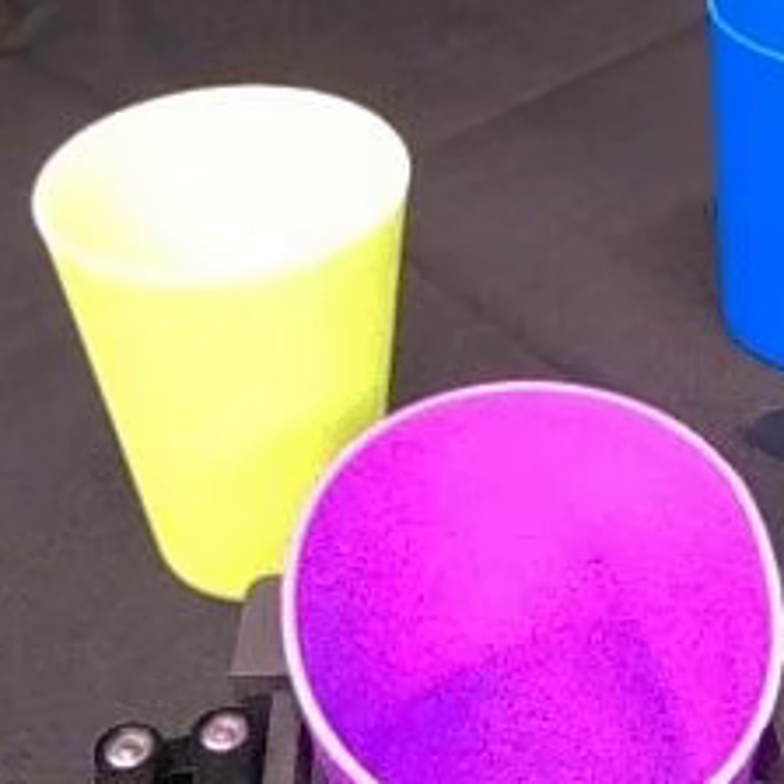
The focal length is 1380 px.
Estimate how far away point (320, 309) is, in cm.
21.8
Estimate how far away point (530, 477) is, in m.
0.18
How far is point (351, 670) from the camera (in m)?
0.18
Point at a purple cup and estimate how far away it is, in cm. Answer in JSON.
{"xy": [537, 638], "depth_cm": 18.8}
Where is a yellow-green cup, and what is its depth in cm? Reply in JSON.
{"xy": [218, 222], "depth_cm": 26.5}
